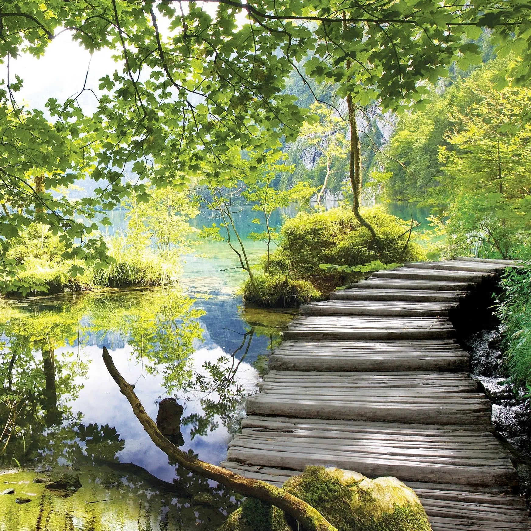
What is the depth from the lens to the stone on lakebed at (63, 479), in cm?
386.3
